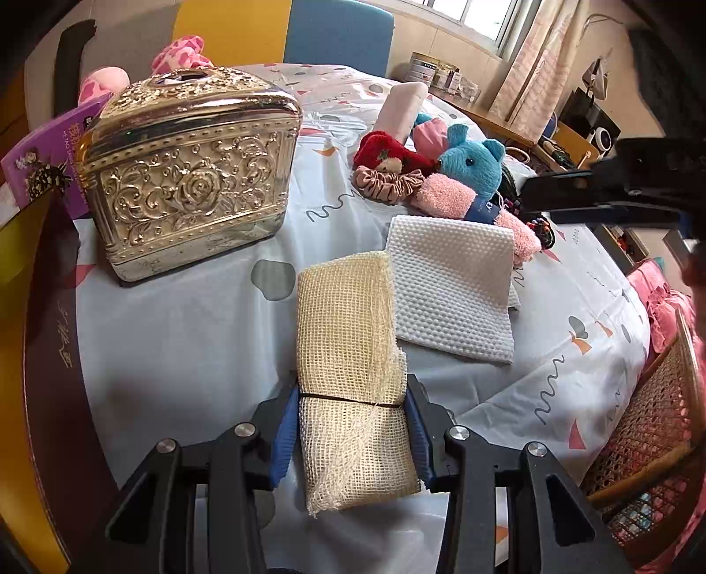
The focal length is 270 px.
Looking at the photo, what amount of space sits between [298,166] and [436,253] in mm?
166

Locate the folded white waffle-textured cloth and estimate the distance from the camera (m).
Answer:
[455, 283], 0.168 m

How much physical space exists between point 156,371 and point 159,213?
0.260 feet

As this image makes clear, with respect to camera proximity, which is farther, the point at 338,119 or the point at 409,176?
the point at 338,119

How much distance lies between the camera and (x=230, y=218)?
0.451ft

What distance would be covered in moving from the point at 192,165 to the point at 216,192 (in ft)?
0.071

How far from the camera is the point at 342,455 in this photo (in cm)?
9.1

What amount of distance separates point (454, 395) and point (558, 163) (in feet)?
5.752

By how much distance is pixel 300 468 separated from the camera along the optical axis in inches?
3.92

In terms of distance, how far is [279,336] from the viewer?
135mm

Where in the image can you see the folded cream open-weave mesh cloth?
[349,336]

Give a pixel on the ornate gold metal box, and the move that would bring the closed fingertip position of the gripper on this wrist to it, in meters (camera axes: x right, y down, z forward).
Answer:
(190, 177), offset (-0.076, -0.097, -0.028)

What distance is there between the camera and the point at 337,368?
109 mm

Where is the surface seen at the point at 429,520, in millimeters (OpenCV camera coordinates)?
(37, 99, 93)

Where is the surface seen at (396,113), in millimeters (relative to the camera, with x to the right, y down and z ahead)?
(56, -233, 260)

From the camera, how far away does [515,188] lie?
274 millimetres

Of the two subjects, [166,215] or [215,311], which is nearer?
[166,215]

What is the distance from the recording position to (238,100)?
89 millimetres

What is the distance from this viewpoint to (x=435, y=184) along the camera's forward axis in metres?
0.219

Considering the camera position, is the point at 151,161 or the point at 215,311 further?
the point at 215,311

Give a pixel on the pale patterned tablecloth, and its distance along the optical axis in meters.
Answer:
[177, 345], 0.118 meters
